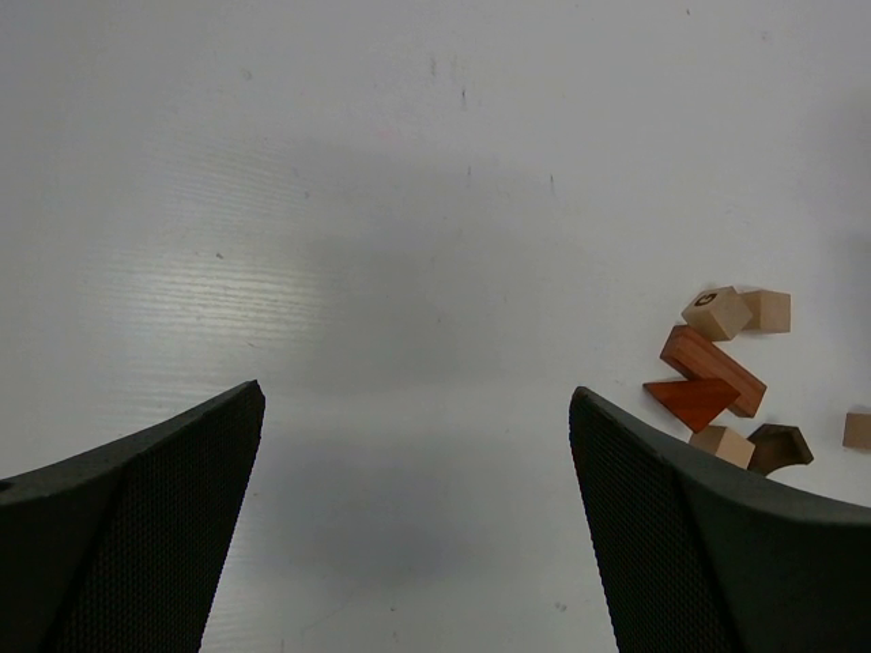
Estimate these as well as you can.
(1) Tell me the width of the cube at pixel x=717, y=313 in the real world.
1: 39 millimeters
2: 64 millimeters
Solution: 1
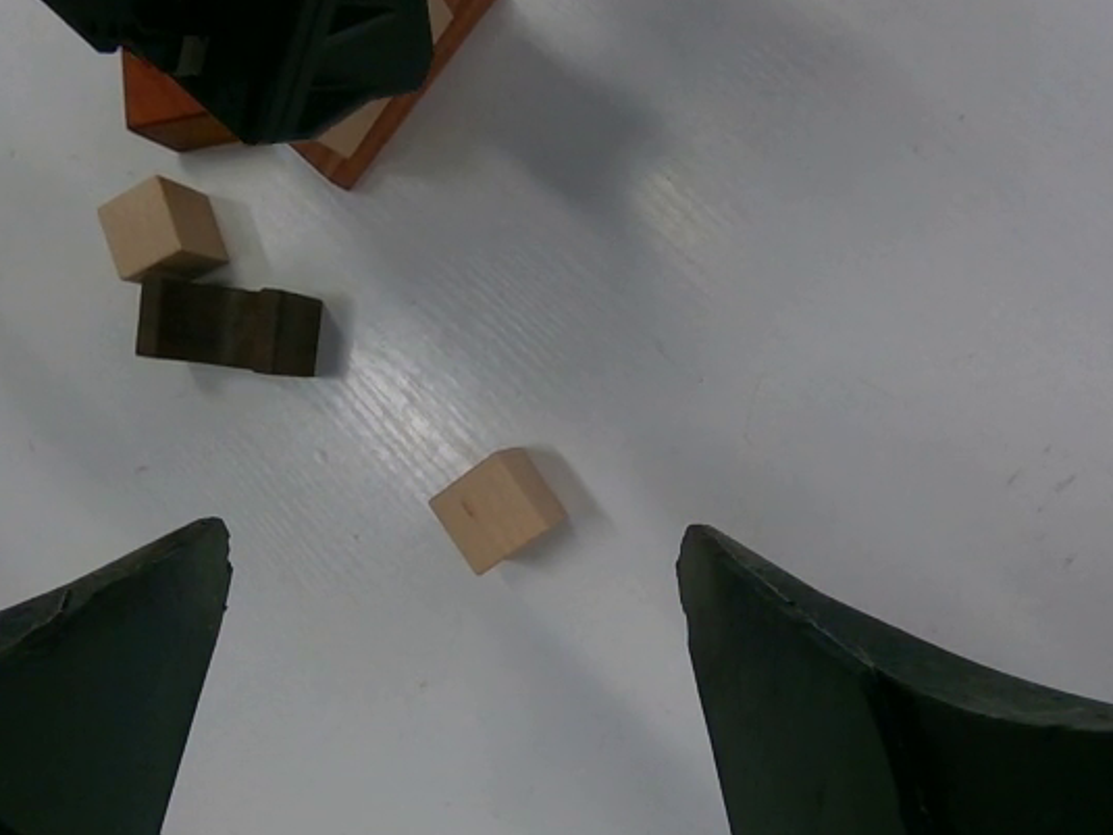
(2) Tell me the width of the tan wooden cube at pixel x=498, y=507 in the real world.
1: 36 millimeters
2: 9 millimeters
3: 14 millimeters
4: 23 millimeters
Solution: 1
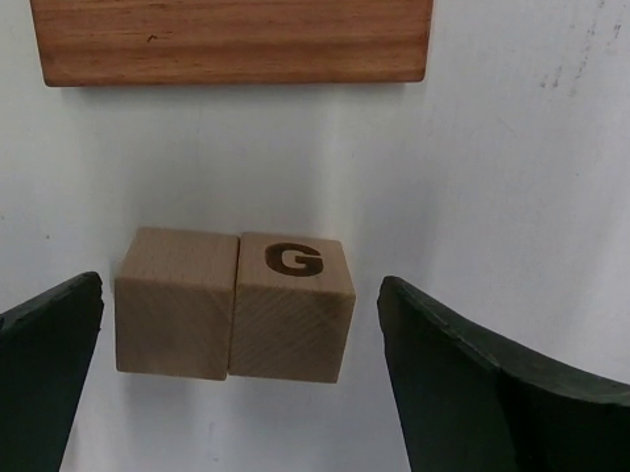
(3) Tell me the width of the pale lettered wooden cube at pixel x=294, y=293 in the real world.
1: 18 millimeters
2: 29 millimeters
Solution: 2
